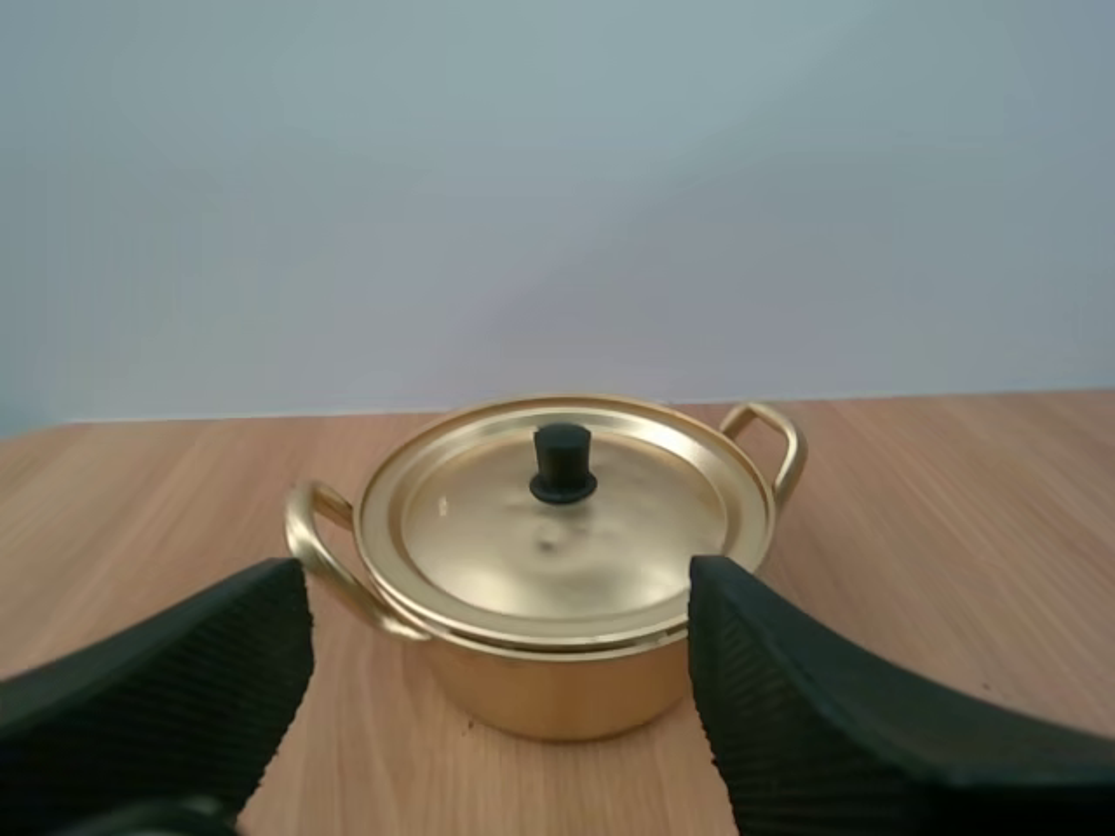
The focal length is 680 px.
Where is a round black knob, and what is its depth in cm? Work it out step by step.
Location: (563, 479)
Edge pixels: (563, 424), (563, 502)
Apparent span = 502 - 424 = 78 px
True span ~ 3.1 cm
Depth = focal length * true span / apparent span = 680 * 3.1 / 78 = 27.0 cm
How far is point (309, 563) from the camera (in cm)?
22.5
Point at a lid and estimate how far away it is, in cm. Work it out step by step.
Location: (540, 523)
Edge pixels: (359, 522), (770, 522)
Apparent span = 770 - 359 = 411 px
True span ~ 15.9 cm
Depth = focal length * true span / apparent span = 680 * 15.9 / 411 = 26.3 cm
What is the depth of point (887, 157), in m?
0.436
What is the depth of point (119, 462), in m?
0.438
